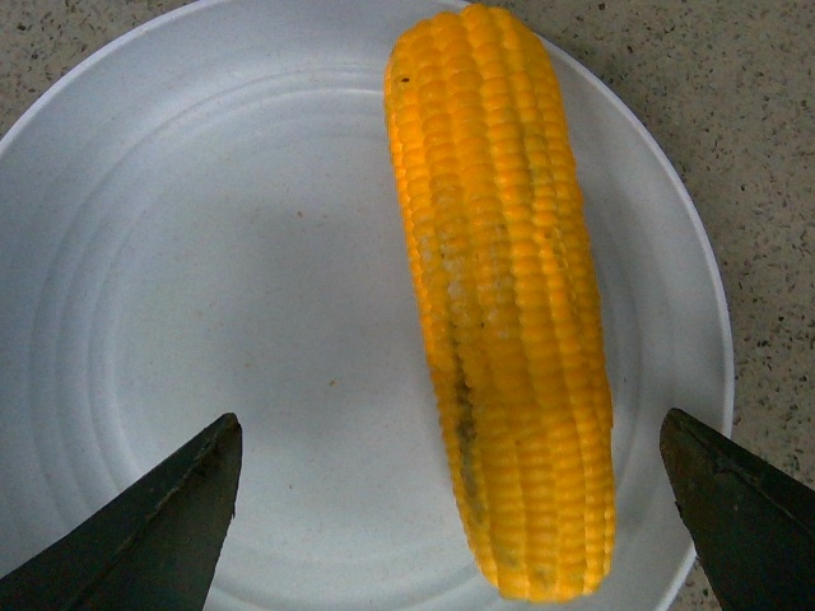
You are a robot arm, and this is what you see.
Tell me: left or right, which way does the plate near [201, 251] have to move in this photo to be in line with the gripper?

right

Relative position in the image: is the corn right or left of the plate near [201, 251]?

right

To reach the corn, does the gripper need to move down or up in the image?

up

